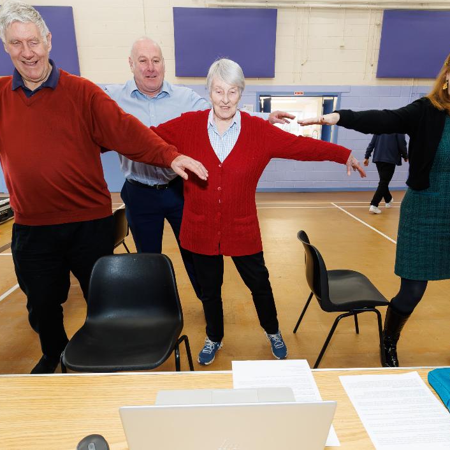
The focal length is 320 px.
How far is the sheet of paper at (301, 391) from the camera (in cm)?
96.1
